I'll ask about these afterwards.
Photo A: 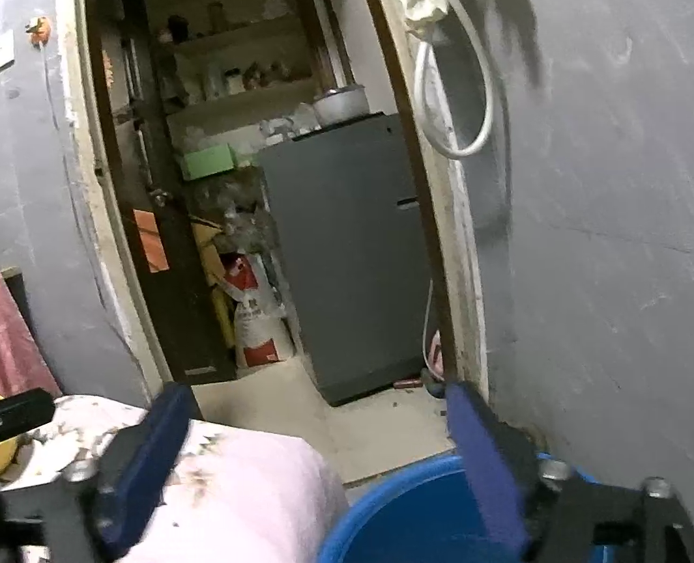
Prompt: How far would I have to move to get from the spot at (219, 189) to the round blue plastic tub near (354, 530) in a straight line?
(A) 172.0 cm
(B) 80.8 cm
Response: A

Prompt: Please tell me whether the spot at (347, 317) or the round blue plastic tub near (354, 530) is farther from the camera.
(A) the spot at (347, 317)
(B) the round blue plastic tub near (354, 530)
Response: A

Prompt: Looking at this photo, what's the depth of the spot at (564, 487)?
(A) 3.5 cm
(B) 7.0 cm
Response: B

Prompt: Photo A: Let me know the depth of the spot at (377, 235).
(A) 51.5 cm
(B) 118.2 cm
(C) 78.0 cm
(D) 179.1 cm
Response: B

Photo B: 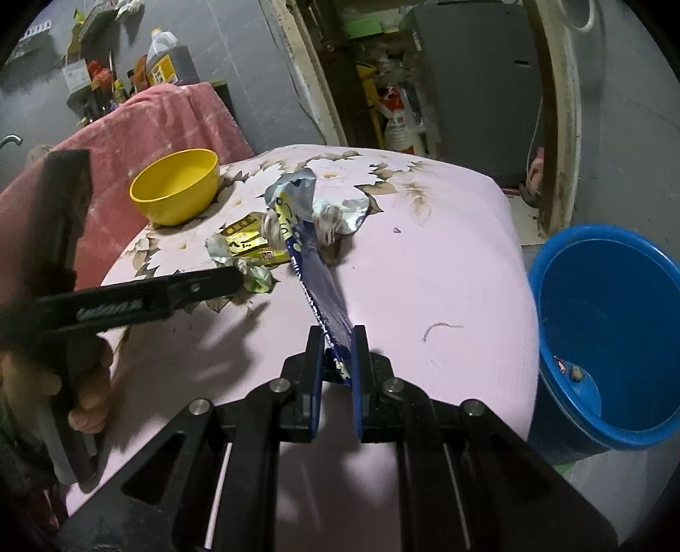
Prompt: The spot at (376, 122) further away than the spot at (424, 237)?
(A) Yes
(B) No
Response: A

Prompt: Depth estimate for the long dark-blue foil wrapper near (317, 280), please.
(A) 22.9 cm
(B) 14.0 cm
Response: B

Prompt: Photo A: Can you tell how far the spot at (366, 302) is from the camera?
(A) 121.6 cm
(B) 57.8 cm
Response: A

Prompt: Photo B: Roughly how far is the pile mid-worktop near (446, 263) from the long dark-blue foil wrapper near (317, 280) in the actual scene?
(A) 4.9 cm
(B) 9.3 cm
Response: B

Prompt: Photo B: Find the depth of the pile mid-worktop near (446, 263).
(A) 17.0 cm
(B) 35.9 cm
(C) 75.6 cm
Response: A

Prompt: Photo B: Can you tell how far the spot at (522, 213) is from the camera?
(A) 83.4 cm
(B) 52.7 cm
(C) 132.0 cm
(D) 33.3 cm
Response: A

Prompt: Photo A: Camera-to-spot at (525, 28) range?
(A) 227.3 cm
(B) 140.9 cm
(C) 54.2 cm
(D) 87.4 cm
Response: C

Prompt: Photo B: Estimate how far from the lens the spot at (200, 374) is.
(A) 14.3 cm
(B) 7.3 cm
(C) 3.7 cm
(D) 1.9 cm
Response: A

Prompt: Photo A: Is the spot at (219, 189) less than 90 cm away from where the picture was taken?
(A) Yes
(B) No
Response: B

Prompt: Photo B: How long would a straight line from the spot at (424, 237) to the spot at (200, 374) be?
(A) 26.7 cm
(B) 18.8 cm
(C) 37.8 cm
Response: B

